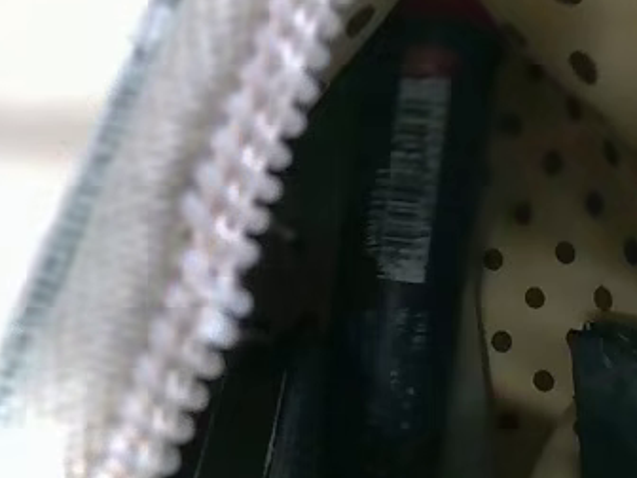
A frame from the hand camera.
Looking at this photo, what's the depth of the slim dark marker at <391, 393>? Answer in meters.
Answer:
approximately 0.092 m
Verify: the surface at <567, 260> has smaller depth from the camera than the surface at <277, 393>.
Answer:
nope
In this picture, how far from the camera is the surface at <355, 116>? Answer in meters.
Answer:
approximately 0.095 m
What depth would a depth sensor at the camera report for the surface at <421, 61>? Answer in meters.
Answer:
approximately 0.090 m
